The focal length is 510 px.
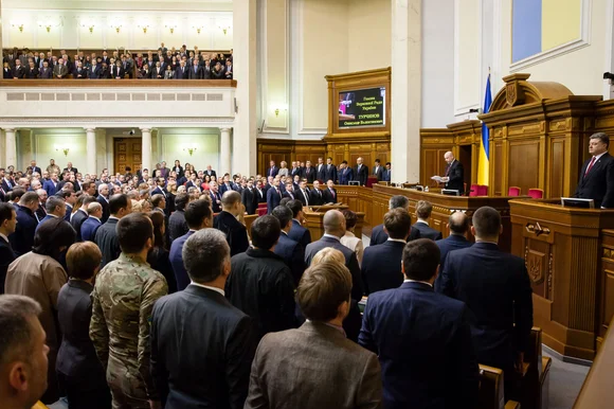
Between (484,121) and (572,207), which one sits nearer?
(572,207)

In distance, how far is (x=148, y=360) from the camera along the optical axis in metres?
2.52

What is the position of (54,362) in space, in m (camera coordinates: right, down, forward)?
(-1.68, 1.06, 3.41)

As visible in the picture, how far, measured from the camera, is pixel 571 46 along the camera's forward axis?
8.50 metres

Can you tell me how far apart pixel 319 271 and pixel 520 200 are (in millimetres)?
4286

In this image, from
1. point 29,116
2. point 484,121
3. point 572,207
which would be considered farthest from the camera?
point 29,116

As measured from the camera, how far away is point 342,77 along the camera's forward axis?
17.7 metres

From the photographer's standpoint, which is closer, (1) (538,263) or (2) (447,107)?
(1) (538,263)

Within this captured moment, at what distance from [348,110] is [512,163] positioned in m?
8.91

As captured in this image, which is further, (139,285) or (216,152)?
(216,152)

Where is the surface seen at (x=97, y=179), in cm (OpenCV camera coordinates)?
(-602, -72, 1470)

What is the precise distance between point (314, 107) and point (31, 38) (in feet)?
41.3

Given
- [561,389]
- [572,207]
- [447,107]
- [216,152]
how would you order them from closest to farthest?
1. [561,389]
2. [572,207]
3. [447,107]
4. [216,152]

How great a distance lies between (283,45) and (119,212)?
15628mm

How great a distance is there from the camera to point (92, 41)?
71.9 feet

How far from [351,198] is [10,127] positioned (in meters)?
11.9

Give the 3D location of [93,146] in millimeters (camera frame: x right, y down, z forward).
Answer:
(-7461, -2018, 17851)

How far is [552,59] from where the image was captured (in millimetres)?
9219

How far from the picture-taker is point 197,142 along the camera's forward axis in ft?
66.8

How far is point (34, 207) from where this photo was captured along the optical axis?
219 inches

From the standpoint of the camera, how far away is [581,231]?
4366 mm

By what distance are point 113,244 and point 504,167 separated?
7.55 m

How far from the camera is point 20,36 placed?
21.5 m
